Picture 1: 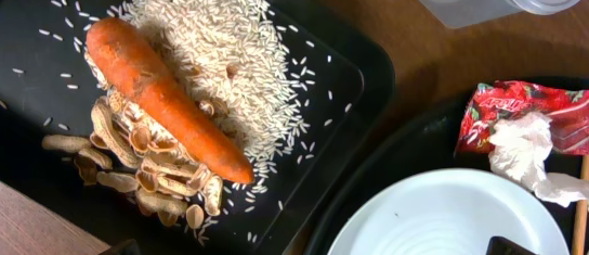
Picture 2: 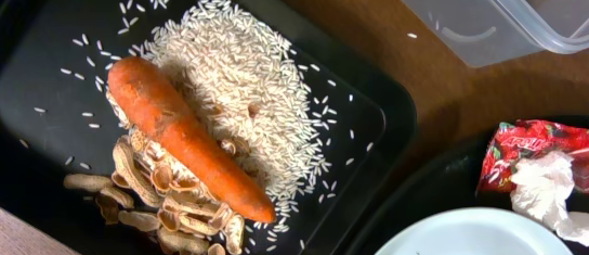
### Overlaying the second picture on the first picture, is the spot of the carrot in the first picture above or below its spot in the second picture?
Above.

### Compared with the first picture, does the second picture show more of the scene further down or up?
Up.

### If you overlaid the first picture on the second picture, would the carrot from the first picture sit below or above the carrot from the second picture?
Above.

